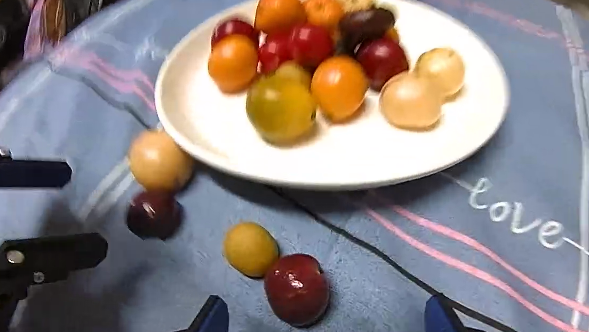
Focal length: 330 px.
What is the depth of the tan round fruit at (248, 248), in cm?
16.2
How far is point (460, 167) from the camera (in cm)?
19.4
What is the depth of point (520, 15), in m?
0.310
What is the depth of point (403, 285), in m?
0.155
